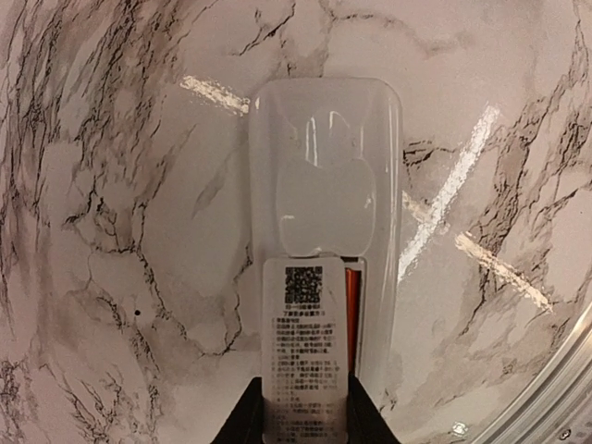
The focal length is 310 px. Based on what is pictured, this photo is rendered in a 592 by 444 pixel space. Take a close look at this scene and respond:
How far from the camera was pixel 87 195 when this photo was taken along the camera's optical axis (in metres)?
0.12

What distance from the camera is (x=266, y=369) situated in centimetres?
7.9

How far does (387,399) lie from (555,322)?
3.70 inches

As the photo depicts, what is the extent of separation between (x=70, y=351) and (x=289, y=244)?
160 millimetres

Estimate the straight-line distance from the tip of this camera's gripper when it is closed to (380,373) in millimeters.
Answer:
48

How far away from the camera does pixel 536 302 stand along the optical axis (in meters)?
0.11

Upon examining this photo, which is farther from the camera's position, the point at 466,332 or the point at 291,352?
the point at 466,332

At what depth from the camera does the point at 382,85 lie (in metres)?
0.09

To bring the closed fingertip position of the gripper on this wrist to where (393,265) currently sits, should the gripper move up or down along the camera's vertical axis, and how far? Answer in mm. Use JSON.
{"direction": "up", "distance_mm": 41}

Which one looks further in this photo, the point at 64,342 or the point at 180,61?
the point at 64,342

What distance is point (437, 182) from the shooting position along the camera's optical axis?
107mm

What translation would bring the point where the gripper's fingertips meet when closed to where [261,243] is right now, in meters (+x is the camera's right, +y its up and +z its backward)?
(-0.015, 0.048, -0.011)

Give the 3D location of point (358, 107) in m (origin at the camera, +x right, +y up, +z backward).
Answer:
(0.016, 0.034, -0.084)

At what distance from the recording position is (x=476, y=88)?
0.10 meters

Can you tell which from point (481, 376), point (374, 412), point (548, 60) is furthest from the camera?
point (481, 376)

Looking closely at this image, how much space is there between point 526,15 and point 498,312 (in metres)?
0.13

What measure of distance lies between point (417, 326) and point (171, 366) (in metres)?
0.12

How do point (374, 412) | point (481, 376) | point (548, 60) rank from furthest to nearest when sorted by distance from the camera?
point (481, 376), point (548, 60), point (374, 412)

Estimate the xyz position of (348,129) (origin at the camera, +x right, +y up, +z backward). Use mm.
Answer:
(13, 28, -85)

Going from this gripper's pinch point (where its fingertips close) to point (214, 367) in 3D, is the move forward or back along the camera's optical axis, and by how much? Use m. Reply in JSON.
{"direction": "forward", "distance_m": 0.040}

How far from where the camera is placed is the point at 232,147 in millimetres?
109

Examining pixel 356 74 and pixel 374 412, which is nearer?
pixel 374 412

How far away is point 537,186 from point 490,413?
12.4cm

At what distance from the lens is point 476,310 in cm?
11.7

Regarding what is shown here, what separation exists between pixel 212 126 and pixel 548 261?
15.3 cm

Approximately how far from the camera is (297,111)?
0.289ft

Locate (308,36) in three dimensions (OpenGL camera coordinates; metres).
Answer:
(0.002, 0.069, -0.098)
